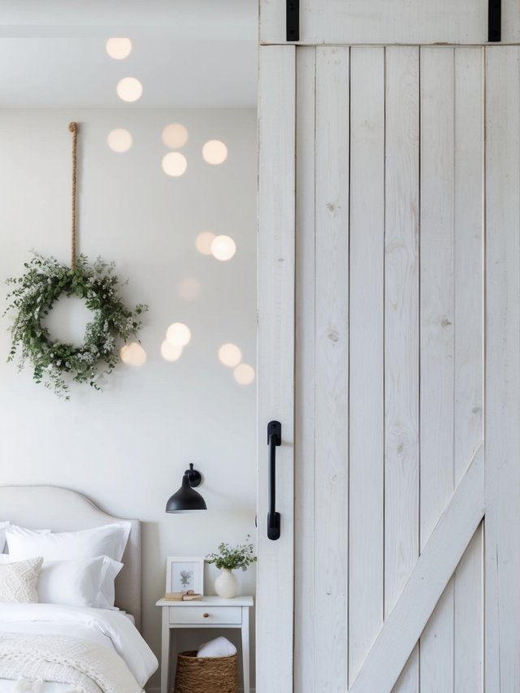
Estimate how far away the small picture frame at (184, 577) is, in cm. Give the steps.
Edges: (183, 556), (183, 597)
Real size ≈ 19.8 cm
Size in pixels = 597 - 556 = 41 px
Focal length ≈ 920 px
Distance = focal length × real size / size in pixels = 920 × 19.8 / 41 = 444.3 cm
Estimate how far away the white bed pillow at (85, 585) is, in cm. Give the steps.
Edges: (38, 577), (114, 583)
Real size ≈ 33.1 cm
Size in pixels = √((114 - 38)² + (583 - 577)²) = 76 px
Distance = focal length × real size / size in pixels = 920 × 33.1 / 76 = 400.7 cm
